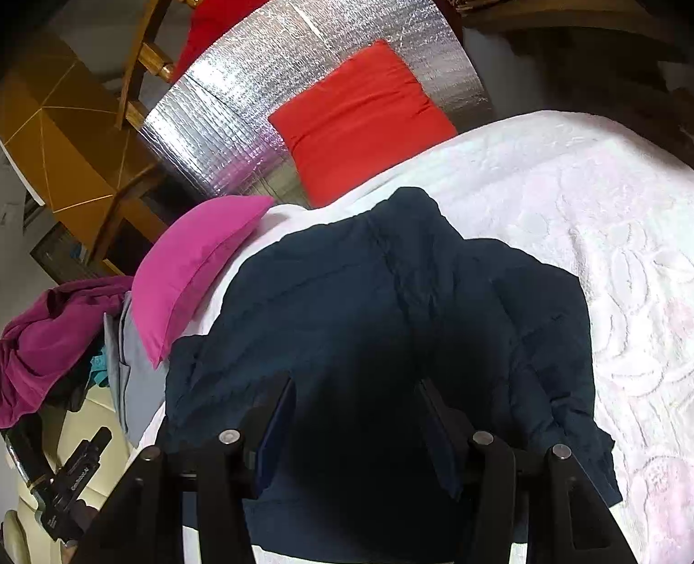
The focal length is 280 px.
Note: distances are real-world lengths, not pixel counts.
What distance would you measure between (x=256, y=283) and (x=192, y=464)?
23.8cm

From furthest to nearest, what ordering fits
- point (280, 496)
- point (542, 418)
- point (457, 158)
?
point (457, 158) → point (280, 496) → point (542, 418)

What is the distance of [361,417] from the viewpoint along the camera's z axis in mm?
154

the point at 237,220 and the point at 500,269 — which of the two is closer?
the point at 500,269

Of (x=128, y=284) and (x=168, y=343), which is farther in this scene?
(x=128, y=284)

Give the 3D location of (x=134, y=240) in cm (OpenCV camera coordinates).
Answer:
(-75.6, -16.9, 78.2)

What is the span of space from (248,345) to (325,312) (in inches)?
3.20

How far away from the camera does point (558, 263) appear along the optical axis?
0.195 meters

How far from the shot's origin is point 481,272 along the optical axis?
17.3cm

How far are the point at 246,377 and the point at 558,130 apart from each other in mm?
546

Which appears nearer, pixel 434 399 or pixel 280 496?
pixel 434 399

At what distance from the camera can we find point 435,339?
0.166 metres

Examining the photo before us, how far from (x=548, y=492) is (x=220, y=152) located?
1.061 metres

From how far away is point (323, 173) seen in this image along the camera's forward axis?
669 millimetres

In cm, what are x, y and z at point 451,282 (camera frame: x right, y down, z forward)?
(7.1, -0.1, 18.2)

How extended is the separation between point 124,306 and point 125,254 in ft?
0.808

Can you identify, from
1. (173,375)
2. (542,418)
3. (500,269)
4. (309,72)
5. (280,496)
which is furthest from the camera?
(309,72)

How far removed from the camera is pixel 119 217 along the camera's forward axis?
2.321 ft

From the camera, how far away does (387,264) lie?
22.5cm

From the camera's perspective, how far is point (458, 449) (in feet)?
0.221

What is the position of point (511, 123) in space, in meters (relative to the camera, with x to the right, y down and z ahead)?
(0.307, -0.310, 0.403)

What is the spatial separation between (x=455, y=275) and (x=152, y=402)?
0.706m

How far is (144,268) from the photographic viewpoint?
533 millimetres
